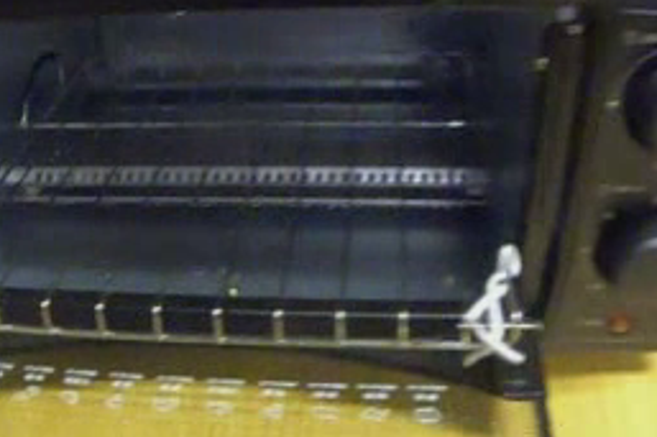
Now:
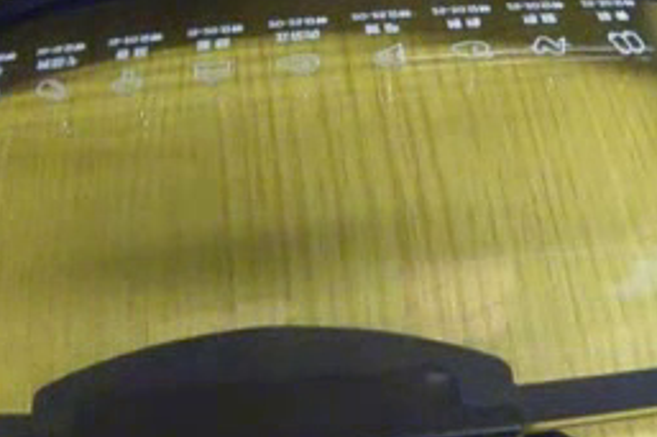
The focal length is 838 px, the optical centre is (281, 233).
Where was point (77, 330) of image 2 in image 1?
out of view
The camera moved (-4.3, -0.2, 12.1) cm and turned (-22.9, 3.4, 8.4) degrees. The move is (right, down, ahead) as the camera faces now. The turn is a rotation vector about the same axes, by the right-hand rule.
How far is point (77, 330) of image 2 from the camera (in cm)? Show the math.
In image 1: out of view, so can't triangulate
Depth ≈ 19.5 cm
